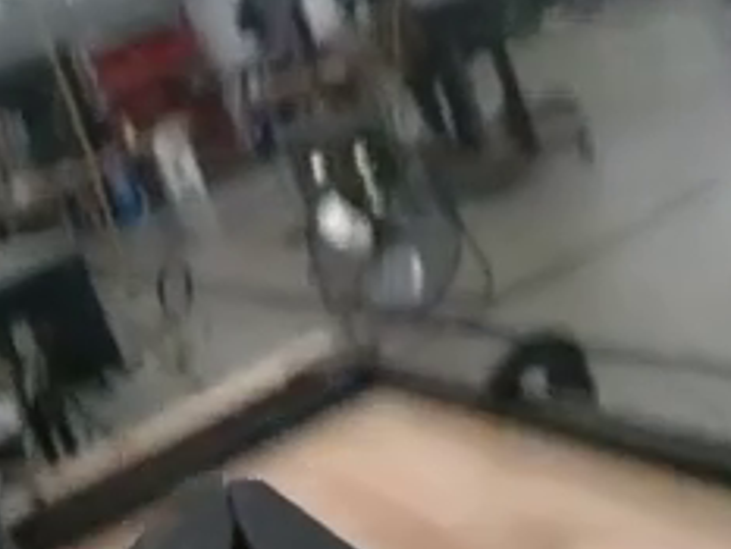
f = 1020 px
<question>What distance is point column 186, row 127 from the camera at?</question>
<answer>Close to 459.0 cm.</answer>
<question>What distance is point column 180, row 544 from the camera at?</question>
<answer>Close to 8.6 cm.</answer>
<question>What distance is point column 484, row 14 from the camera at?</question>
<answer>Close to 506.6 cm.</answer>
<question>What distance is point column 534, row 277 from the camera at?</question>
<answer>Close to 389.3 cm.</answer>
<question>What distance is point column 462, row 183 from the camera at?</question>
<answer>Close to 513.6 cm.</answer>
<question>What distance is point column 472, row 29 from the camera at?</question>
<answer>Close to 505.3 cm.</answer>
